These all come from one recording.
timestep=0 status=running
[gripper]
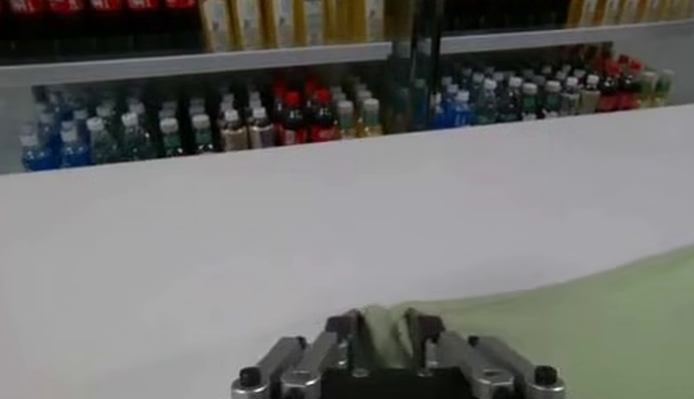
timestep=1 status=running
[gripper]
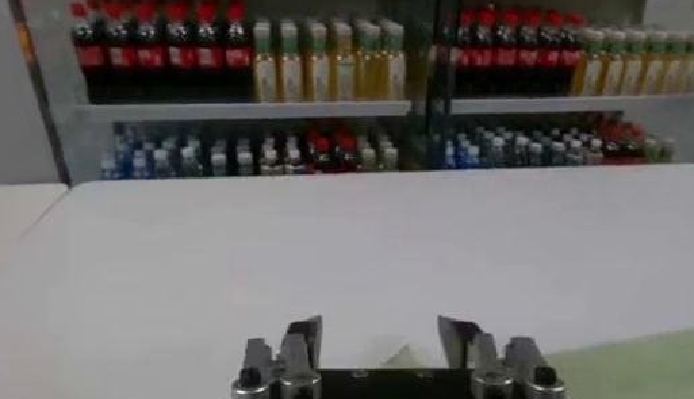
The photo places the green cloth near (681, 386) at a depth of 10.9 in.
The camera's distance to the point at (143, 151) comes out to 52.7 in.
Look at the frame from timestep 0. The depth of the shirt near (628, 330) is 9.7 in.
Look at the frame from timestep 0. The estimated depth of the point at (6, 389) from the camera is 7.9 in.
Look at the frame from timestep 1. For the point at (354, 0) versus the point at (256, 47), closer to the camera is the point at (256, 47).
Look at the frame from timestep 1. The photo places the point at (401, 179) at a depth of 22.7 in.
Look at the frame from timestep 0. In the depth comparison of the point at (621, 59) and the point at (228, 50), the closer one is the point at (228, 50).
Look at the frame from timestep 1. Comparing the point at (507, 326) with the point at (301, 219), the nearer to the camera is the point at (507, 326).
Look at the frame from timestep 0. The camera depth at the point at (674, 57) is 59.3 in.
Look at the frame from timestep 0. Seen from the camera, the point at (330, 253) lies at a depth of 11.3 in.
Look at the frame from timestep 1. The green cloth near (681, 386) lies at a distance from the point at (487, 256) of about 7.1 in.
